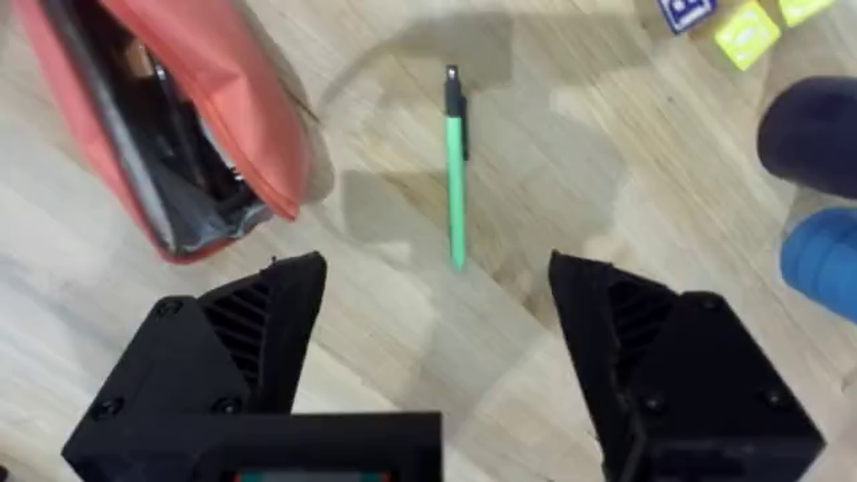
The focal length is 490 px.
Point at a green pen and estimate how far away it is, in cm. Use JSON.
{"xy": [457, 129], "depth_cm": 32.7}
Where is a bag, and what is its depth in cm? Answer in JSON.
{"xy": [180, 113], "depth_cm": 29.1}
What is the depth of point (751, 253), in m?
0.378
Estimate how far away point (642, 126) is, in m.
0.341
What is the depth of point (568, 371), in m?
0.407
